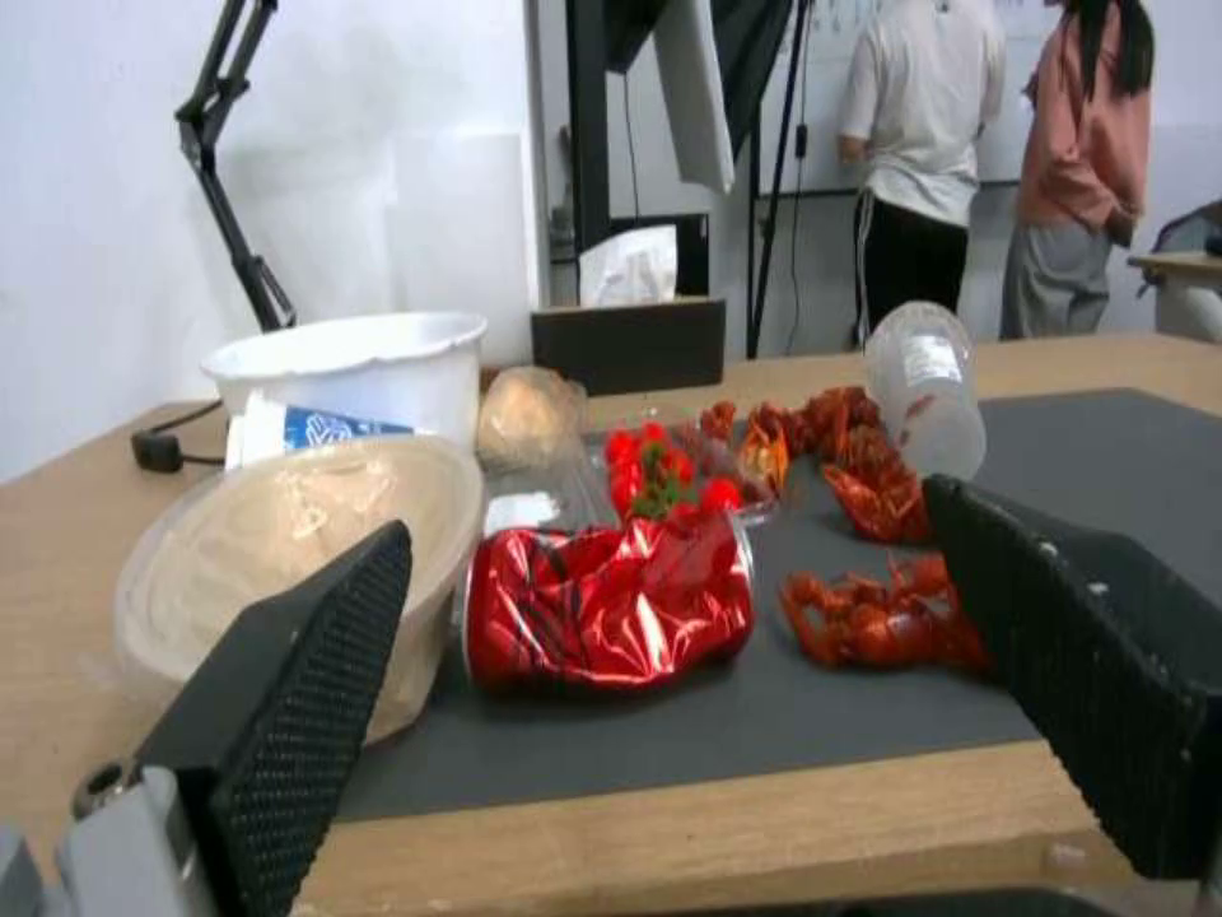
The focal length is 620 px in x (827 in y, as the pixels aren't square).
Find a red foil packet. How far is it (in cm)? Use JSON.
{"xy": [612, 609], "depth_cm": 27.9}
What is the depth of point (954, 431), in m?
0.435
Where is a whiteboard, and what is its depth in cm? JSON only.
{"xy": [838, 42], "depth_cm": 235.4}
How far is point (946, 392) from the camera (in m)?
0.437
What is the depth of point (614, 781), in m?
0.240
